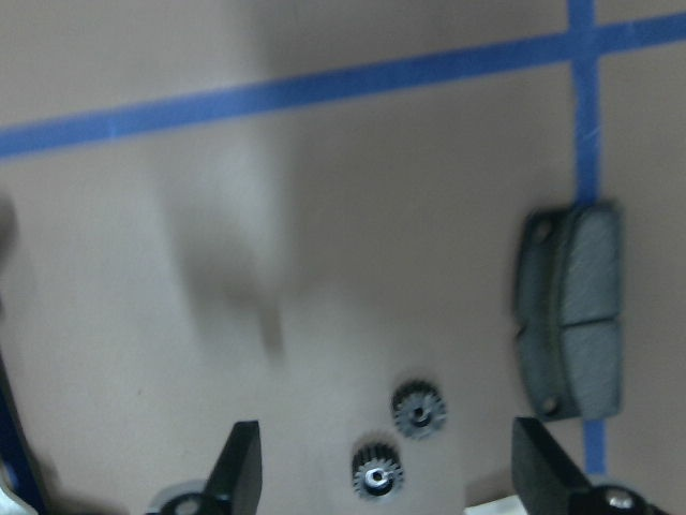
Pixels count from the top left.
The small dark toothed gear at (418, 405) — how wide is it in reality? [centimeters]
2.1
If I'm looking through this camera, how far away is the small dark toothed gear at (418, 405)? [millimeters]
201
